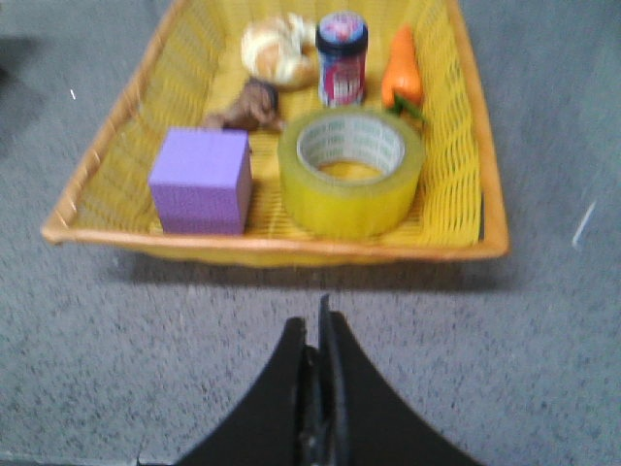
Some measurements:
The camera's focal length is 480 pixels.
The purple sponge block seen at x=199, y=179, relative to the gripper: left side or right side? Left
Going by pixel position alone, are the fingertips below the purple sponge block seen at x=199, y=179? Yes
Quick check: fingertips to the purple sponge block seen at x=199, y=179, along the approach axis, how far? About 0.220 m
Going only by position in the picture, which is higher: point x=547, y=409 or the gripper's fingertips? The gripper's fingertips
